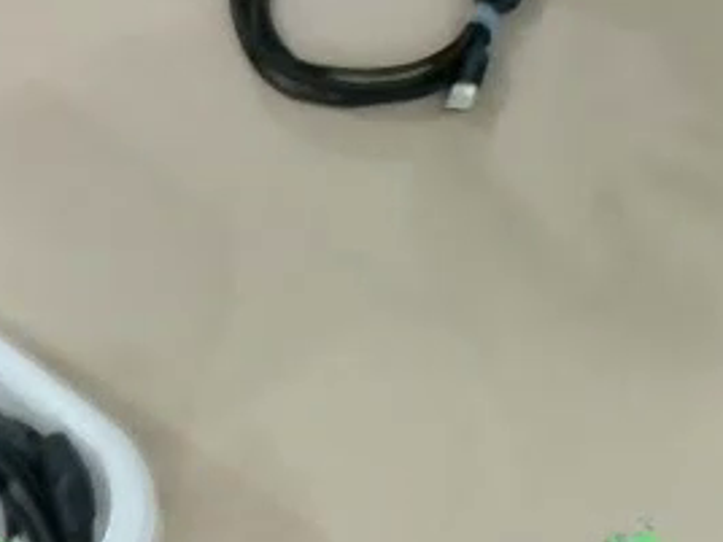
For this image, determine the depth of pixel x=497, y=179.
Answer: Roughly 48.0 cm.
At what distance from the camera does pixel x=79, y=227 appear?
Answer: Roughly 48.7 cm.
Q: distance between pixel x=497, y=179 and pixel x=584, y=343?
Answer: Roughly 9.2 cm.
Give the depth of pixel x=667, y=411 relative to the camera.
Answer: Roughly 43.8 cm.
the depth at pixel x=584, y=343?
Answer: Roughly 45.1 cm.
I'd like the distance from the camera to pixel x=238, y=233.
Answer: Roughly 48.0 cm.
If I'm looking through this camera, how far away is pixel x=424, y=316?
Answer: Roughly 46.0 cm.
